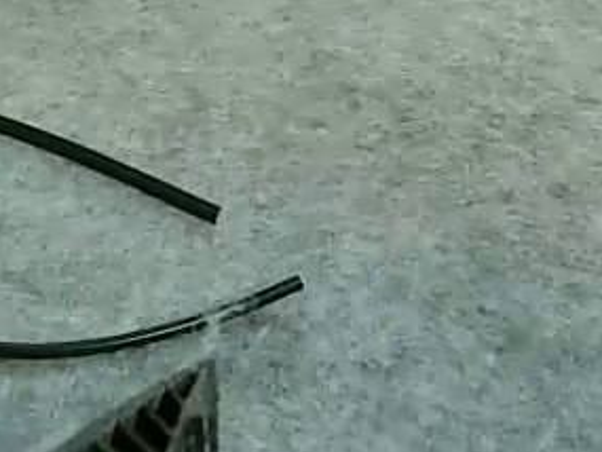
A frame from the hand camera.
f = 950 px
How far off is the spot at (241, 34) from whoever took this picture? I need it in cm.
30.3 cm
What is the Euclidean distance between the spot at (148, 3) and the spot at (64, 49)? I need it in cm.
3.5 cm
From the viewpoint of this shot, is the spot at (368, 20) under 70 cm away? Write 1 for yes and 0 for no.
1
